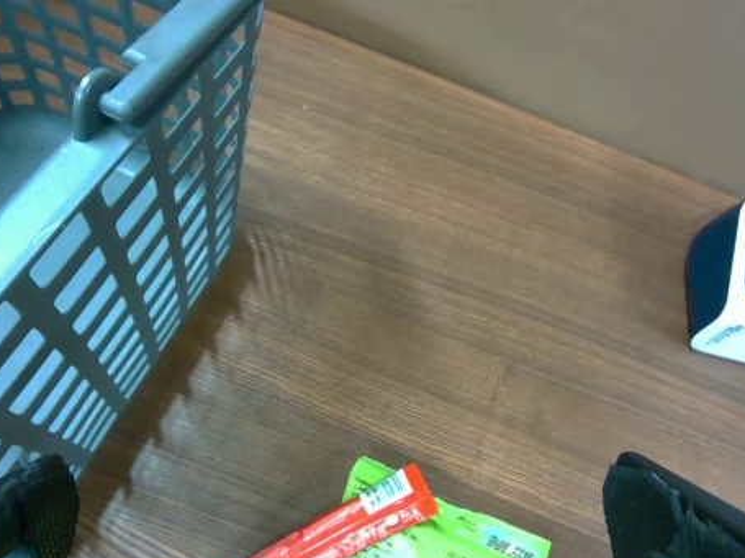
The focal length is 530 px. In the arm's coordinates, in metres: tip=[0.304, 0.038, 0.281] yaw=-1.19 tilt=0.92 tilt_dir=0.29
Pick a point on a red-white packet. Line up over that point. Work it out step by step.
Red-white packet: pixel (395, 506)
Spot straight below the gripper: (286, 537)
Offset right in the image ≈ 0.068 m
Offset up in the image ≈ 0.018 m
Image right, in the arm's axes = (cos(yaw), sin(yaw)) = (cos(-1.19), sin(-1.19)) = (0.372, -0.928)
Image up, in the arm's axes = (-sin(yaw), cos(yaw)) = (0.928, 0.372)
Move = offset right · image right + offset up · image up = 0.068 · (0.372, -0.928) + 0.018 · (0.928, 0.372) = (0.042, -0.056) m
Target = tip + move = (0.304, 0.038) + (0.042, -0.056) = (0.346, -0.018) m
Length of the move = √(0.042² + (-0.056)²) = 0.070 m
Lined up to begin with (within 0.02 m)? 0.070 ≥ 0.02, so no
